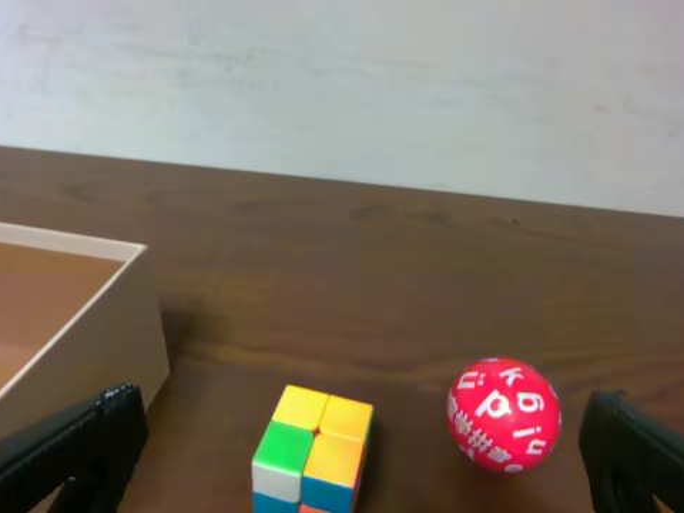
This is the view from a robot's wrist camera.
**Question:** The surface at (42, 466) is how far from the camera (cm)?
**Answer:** 7

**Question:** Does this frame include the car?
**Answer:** no

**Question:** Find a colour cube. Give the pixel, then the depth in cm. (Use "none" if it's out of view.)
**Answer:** (311, 449), 22 cm

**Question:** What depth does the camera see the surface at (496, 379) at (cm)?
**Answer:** 25

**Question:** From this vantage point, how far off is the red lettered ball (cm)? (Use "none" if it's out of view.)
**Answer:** 24

